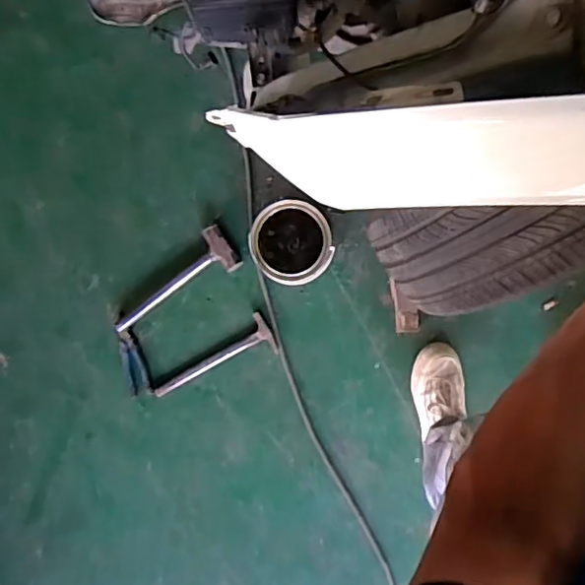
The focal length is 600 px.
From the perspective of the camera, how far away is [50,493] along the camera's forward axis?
4.506ft

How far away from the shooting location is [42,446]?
1380mm

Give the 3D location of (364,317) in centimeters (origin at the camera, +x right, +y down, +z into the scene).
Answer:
(16.3, 5.6, 134.1)

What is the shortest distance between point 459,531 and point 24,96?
4.739 feet

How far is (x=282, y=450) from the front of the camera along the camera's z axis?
53.00 inches

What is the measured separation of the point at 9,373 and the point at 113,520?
41.7 cm

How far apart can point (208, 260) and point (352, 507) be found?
636mm

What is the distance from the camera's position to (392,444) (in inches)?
52.69

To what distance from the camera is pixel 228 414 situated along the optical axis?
4.474ft

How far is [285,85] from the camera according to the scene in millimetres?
686

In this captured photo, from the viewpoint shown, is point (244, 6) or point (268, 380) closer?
point (244, 6)

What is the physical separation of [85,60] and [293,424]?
973mm

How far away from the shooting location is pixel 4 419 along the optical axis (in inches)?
54.09

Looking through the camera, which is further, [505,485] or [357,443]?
[357,443]

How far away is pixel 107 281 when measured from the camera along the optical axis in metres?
1.373

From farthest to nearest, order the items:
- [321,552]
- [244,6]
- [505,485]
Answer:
[321,552] → [244,6] → [505,485]

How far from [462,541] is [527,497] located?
0.045m

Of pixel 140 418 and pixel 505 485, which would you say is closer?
pixel 505 485

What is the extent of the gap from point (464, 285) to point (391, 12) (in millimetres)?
373

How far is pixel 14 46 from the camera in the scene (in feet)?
4.624

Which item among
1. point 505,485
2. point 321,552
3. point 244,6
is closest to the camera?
point 505,485

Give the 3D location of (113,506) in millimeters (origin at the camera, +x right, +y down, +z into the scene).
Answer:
(-416, 499, 1389)

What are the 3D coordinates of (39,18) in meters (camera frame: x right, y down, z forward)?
(-0.594, -0.645, 1.402)
